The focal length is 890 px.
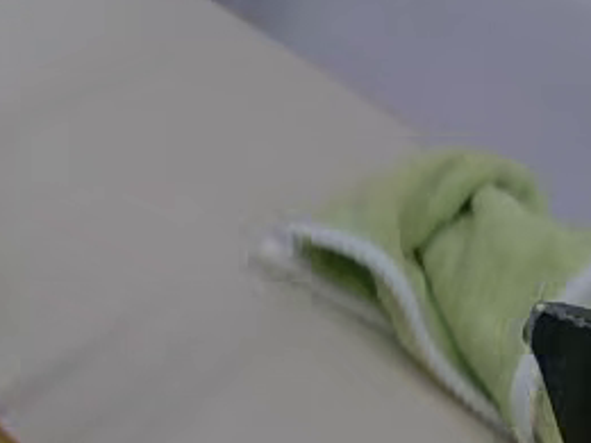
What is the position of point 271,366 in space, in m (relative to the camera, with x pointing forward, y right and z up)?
(0.383, -0.011, -0.063)

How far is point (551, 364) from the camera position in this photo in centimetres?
10.2

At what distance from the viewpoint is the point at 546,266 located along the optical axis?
46.3cm

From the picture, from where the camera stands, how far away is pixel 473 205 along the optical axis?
47.1 cm

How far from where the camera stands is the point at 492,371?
1.364 feet

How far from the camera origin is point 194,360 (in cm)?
36.5

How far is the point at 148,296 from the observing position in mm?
378

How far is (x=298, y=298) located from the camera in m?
0.42

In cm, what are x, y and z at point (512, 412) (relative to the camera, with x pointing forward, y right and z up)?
(40.3, 9.4, -8.4)

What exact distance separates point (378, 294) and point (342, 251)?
0.03 meters

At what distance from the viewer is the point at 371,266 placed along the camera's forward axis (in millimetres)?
417

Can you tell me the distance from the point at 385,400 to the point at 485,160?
142mm

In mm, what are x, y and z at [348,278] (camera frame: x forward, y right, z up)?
(436, 24, -28)

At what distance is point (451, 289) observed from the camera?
0.45 metres
